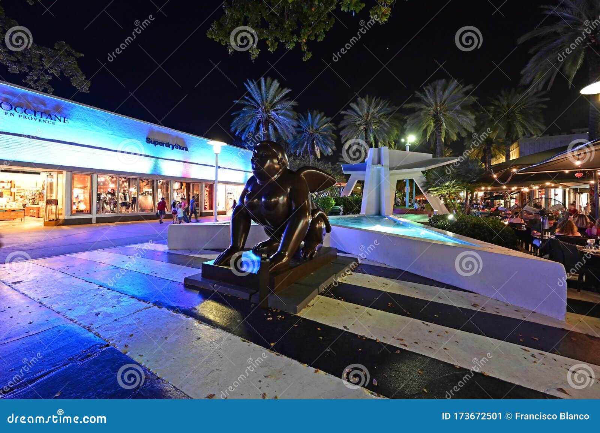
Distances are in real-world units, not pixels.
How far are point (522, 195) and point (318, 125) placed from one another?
19.4 metres

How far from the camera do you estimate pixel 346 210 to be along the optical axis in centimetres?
2039

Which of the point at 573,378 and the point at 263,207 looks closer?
the point at 573,378

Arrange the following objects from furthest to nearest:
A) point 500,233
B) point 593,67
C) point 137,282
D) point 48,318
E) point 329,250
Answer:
1. point 593,67
2. point 500,233
3. point 329,250
4. point 137,282
5. point 48,318

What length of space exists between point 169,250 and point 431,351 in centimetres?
707

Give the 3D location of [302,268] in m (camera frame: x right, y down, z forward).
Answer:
(0.03, 0.87, 4.39)

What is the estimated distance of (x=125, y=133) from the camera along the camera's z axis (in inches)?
648

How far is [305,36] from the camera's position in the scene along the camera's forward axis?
5312 millimetres

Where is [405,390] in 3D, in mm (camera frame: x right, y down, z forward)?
(831, 1365, 2049)

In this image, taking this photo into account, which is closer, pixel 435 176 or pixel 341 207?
pixel 435 176

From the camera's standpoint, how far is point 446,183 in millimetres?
13617

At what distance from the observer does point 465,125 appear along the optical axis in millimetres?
22031

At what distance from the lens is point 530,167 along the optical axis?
250 inches

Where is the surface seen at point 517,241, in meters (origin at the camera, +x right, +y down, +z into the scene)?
(6.09, 0.70, 7.32)

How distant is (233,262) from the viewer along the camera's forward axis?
4164mm

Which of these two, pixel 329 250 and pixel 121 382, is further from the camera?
pixel 329 250

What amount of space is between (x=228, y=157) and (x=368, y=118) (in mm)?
14148

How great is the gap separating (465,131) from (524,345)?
84.9 ft

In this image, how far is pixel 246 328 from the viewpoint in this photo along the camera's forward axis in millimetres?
3008

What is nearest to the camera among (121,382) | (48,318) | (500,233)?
(121,382)

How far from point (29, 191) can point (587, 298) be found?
24.9 m

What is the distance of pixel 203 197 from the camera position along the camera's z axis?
22.7m

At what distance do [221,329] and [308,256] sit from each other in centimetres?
210
